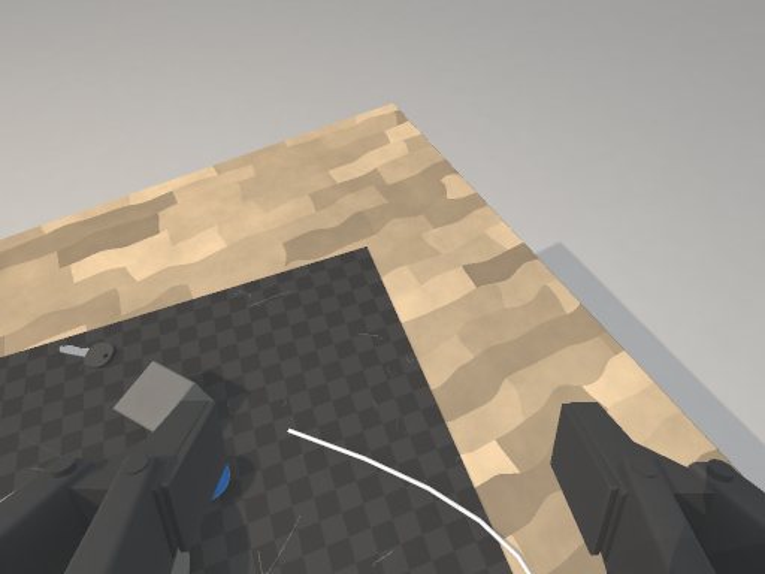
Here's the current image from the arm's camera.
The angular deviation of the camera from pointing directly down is 34 degrees.
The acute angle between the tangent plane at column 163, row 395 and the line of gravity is 90 degrees.
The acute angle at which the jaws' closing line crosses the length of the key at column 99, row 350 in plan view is 11 degrees.
